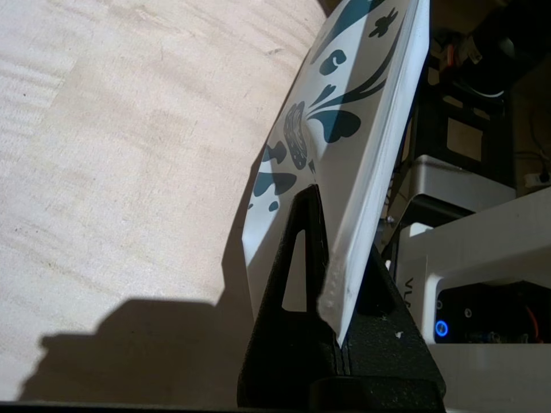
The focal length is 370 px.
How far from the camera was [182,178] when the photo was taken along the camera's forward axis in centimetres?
18.3

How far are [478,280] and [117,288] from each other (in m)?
0.287

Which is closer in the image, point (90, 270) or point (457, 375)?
point (90, 270)

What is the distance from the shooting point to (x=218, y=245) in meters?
0.179

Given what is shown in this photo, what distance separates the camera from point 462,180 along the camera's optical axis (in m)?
0.432

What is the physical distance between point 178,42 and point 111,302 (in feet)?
0.459

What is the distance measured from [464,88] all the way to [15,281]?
0.510 meters

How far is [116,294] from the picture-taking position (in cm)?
15.7

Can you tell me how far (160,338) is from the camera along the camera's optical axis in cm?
15.8

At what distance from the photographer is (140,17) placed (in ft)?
0.665

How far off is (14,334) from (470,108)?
53.1 centimetres

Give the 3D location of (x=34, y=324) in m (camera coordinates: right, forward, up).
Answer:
(-0.093, 0.145, -0.046)

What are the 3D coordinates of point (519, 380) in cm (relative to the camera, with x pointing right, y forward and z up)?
(15.0, 21.9, -10.7)

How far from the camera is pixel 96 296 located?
0.155 meters

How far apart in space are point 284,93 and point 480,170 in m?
0.342

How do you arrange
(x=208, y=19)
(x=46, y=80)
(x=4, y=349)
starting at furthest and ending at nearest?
(x=208, y=19)
(x=46, y=80)
(x=4, y=349)

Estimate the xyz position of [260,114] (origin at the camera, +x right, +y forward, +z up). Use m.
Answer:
(-0.009, 0.211, 0.052)

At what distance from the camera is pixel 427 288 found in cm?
33.8

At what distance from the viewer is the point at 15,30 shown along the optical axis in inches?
7.00

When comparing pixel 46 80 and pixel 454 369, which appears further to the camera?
pixel 454 369

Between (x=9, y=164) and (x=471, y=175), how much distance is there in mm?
446

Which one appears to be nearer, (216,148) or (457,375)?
(216,148)

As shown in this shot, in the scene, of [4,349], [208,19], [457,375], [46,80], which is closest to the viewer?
[4,349]
